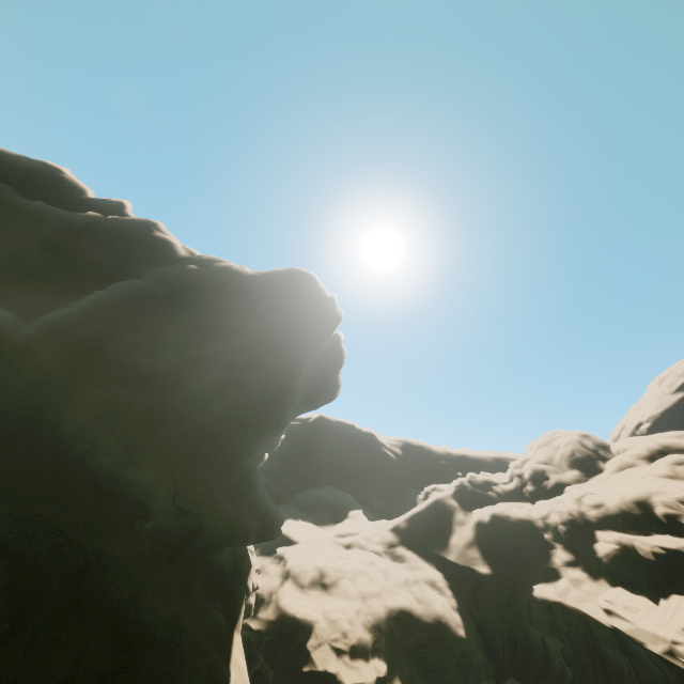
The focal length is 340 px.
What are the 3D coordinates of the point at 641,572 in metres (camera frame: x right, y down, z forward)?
(17.26, 13.26, 19.69)

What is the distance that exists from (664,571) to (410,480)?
140ft

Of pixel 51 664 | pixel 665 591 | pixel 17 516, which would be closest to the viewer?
pixel 51 664

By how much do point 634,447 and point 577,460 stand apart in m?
4.92

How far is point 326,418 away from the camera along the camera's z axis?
55.3 m

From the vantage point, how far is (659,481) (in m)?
24.0

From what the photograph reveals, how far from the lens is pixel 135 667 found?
9711 mm

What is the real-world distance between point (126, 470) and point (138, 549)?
3.08 meters

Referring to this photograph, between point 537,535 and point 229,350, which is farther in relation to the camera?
point 537,535

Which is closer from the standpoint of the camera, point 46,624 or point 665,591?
point 46,624

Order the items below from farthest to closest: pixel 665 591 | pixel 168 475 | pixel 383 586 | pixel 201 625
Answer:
pixel 383 586
pixel 665 591
pixel 168 475
pixel 201 625

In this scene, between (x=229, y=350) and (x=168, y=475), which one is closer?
(x=168, y=475)

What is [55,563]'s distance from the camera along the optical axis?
9859 mm

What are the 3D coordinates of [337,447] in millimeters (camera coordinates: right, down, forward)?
(-800, 17507, 56875)

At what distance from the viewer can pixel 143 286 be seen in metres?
18.6

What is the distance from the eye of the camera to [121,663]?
31.5 feet

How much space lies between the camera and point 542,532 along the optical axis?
1081 inches

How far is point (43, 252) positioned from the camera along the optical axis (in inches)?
807

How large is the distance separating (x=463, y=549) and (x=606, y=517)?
38.7 feet

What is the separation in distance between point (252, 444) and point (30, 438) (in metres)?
9.27

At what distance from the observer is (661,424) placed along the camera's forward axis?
61031 millimetres

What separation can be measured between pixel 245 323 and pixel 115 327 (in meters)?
6.22

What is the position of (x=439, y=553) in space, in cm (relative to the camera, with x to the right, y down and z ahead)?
(880, 1899, 3077)
